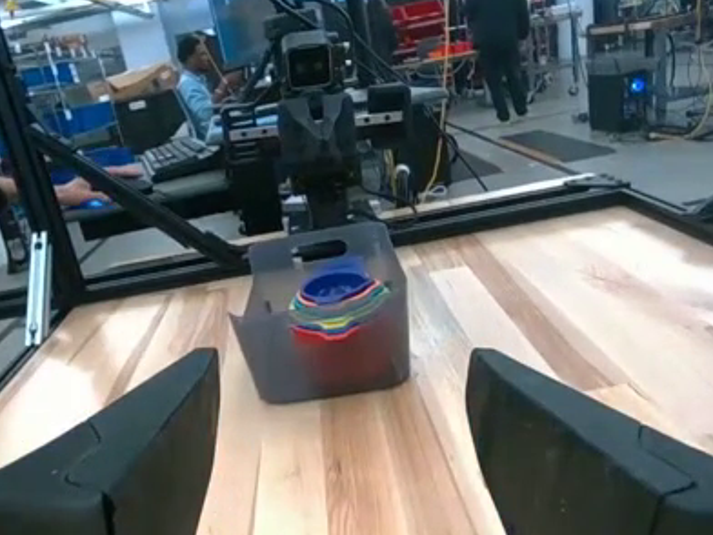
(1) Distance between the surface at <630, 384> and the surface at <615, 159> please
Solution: 154.7 inches
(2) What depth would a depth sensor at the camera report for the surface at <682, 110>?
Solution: 172.3 inches
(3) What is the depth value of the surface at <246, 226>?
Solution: 44.4 inches
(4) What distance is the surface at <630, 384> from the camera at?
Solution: 16.8 inches
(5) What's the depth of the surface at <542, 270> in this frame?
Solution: 25.0 inches
